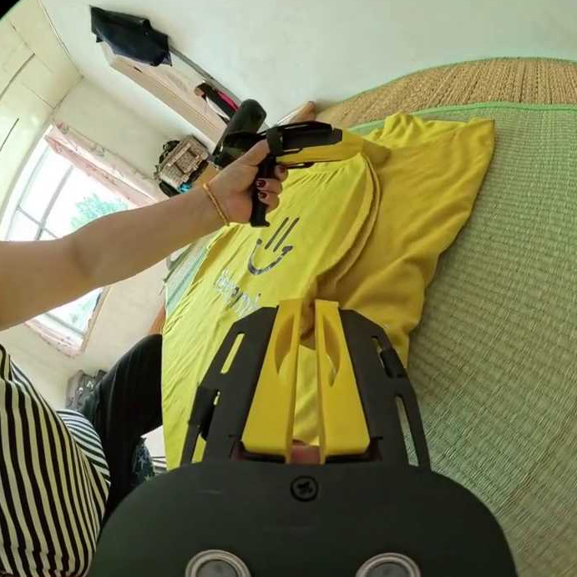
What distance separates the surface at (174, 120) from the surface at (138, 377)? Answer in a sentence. A string stretched from the surface at (174, 120) to the surface at (138, 377) would measure 3.23 m.
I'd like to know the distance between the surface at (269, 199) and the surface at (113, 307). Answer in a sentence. Measured point to point, the surface at (269, 199) and the surface at (113, 307) are 4.43 m apart.
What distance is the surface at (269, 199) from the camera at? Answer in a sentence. From the lens, the surface at (269, 199) is about 0.29 m away.
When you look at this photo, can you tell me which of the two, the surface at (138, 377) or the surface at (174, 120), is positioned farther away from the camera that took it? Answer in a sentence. Of the surface at (138, 377) and the surface at (174, 120), the more distant from the viewpoint is the surface at (174, 120).
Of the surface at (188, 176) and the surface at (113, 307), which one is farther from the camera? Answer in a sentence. Comparing the surface at (188, 176) and the surface at (113, 307), the more distant object is the surface at (113, 307).
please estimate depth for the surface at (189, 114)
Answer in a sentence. Looking through the camera, the surface at (189, 114) is about 2.09 m away.
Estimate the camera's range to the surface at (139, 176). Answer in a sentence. As far as I can tell, the surface at (139, 176) is 3.11 m from the camera.
